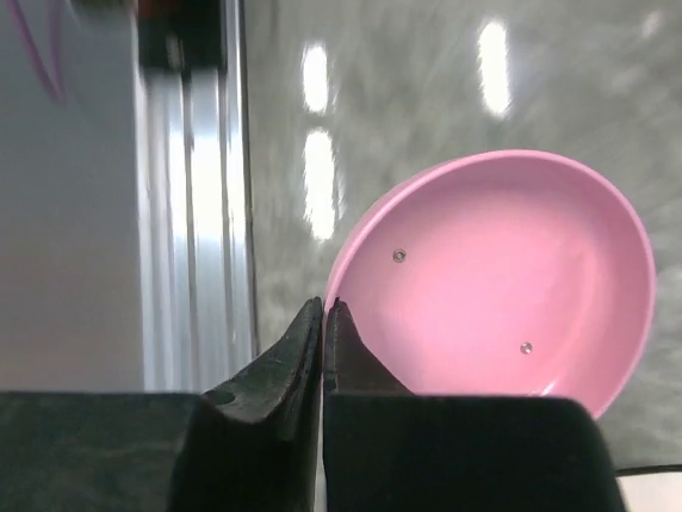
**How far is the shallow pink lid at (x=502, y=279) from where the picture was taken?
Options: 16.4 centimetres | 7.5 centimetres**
16.4 centimetres

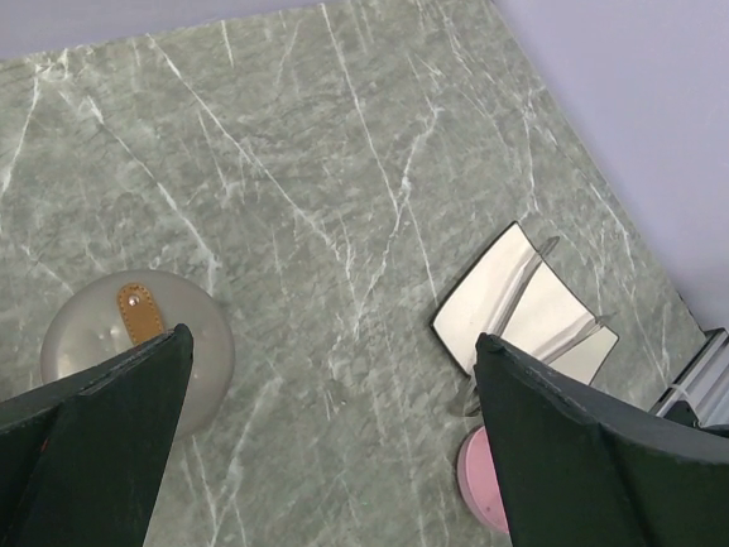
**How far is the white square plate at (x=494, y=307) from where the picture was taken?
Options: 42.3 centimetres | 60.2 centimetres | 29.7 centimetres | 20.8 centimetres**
60.2 centimetres

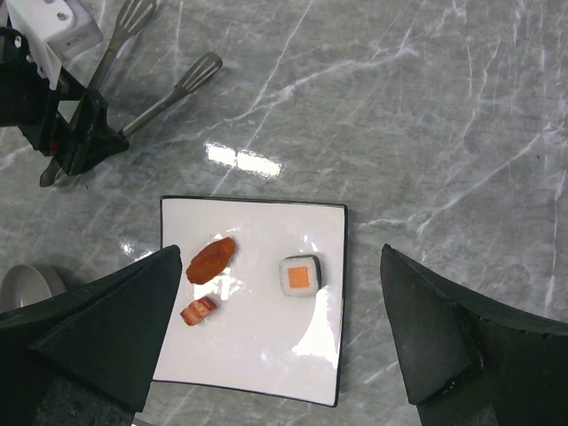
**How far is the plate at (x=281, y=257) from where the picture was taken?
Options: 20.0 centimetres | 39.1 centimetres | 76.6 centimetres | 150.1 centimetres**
39.1 centimetres

